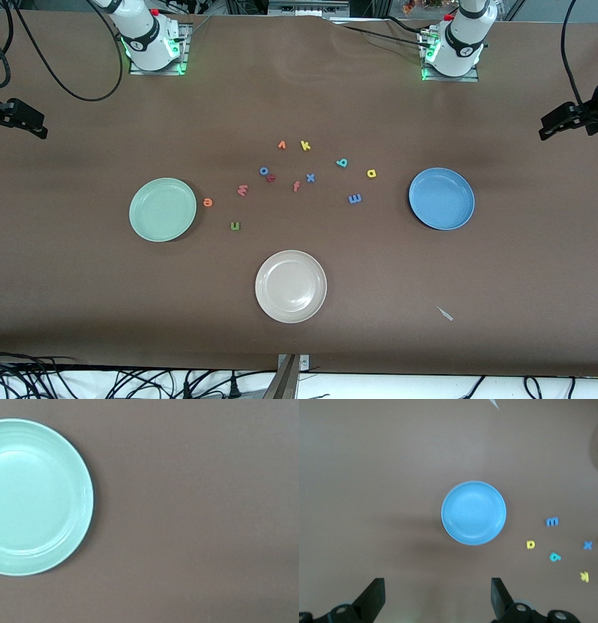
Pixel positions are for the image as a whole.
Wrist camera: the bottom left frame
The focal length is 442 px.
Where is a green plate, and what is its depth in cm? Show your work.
Position in the image: (14, 497)
Opposite edges: (14, 418), (14, 575)
Span in the image = 575 - 418 = 157 px
Actual span ≈ 20.0 cm
Distance = focal length · actual span / span in the image = 442 · 20.0 / 157 = 56.3 cm
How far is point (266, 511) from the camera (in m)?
0.582
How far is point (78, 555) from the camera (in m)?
0.592
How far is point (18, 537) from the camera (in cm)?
58.4
